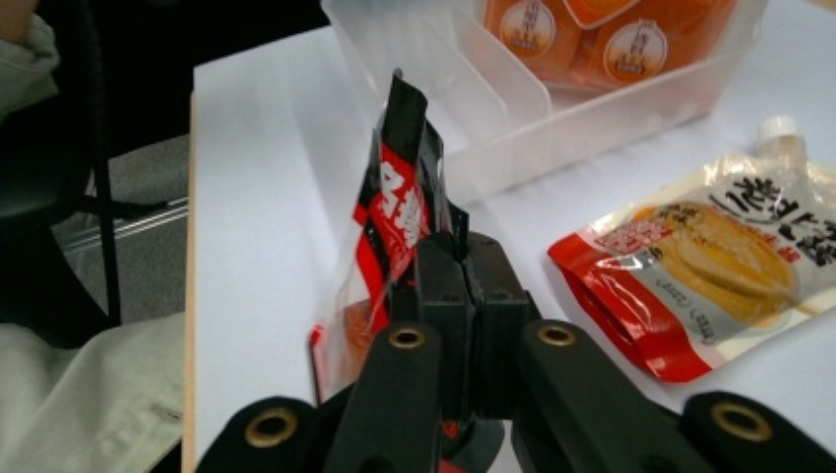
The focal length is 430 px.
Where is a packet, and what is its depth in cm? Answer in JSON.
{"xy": [700, 270], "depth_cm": 19.4}
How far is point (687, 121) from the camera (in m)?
0.281
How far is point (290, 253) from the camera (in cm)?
26.3
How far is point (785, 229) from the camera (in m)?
0.207
